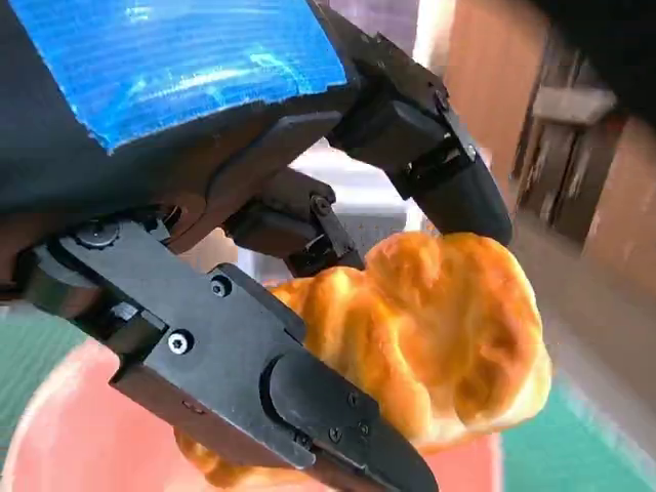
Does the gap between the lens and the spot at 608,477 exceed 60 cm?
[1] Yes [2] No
2

